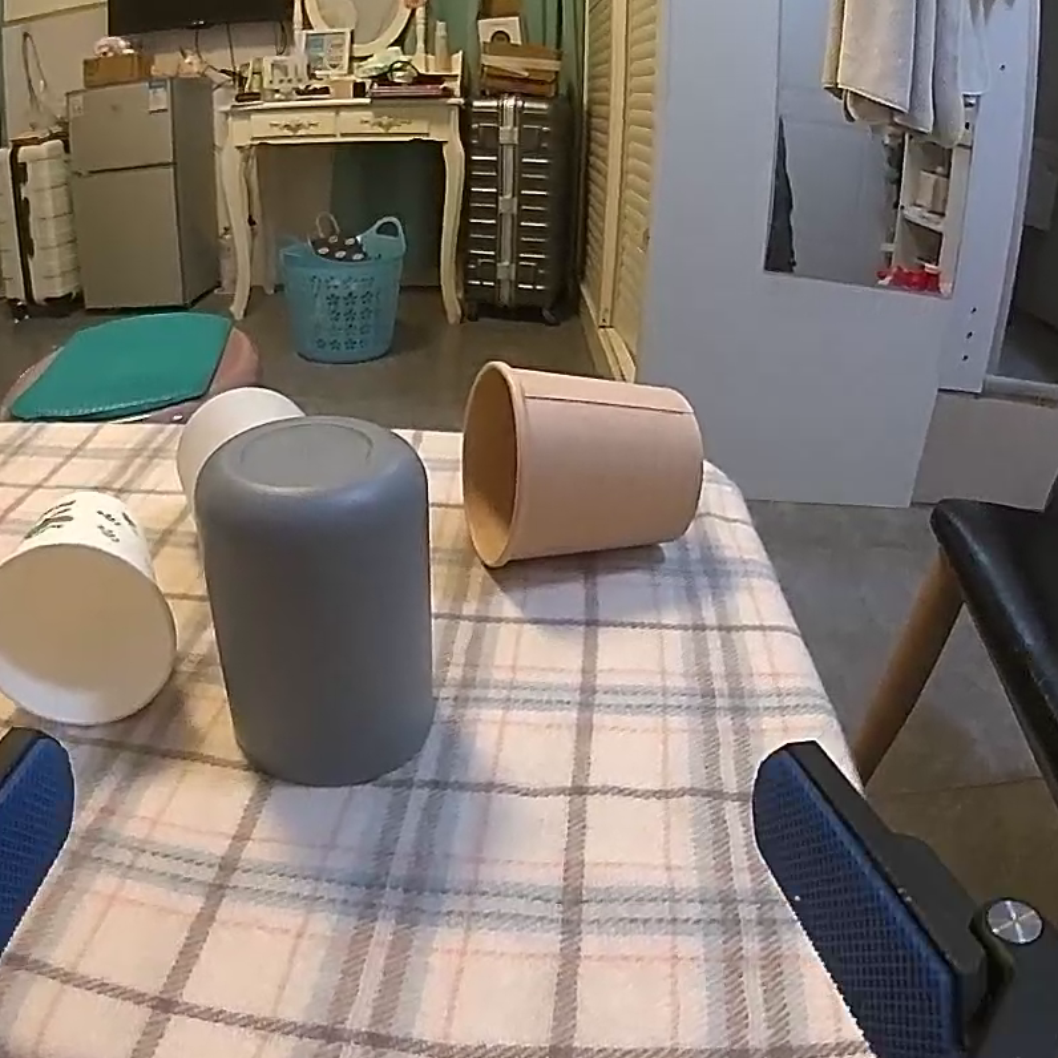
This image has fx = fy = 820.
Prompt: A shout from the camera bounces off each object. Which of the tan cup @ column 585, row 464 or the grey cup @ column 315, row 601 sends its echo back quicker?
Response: The grey cup

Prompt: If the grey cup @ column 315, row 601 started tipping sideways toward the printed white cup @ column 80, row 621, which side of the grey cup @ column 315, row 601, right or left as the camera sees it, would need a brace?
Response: Left

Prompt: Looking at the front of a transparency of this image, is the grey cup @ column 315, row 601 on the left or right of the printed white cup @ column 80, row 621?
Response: Right

